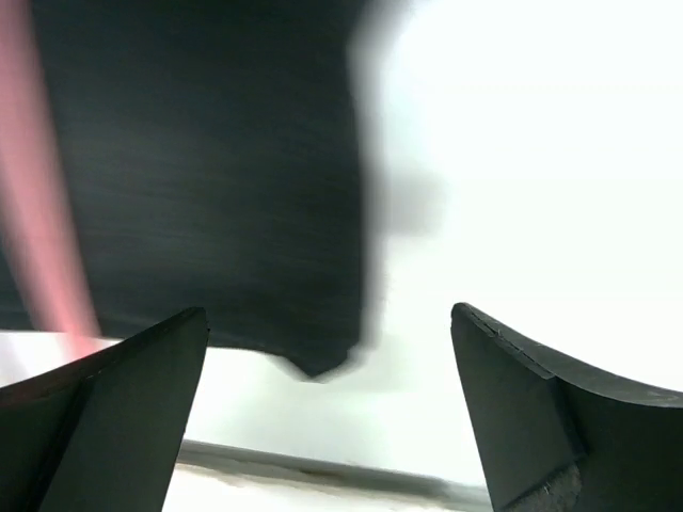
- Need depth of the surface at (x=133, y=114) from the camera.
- That's 198 millimetres.
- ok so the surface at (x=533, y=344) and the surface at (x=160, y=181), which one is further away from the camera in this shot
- The surface at (x=160, y=181) is deeper.
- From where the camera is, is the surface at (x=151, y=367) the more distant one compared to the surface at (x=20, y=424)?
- Yes.
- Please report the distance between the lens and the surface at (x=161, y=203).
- 208 millimetres from the camera.
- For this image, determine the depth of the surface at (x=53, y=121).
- 207 millimetres, roughly.
